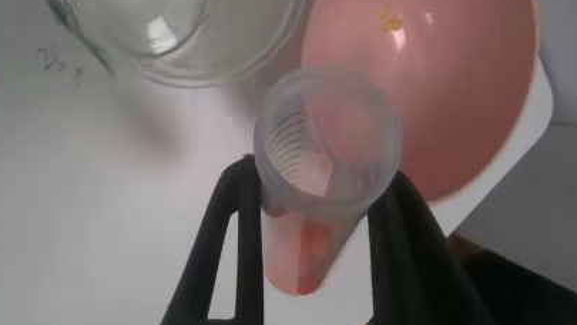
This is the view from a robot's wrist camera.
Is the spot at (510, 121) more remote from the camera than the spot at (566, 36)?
no
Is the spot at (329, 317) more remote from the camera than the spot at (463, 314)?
yes
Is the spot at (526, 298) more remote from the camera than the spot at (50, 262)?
yes
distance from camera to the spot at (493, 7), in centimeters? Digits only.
27.0
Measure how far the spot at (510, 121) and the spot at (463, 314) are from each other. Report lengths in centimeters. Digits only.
22.1
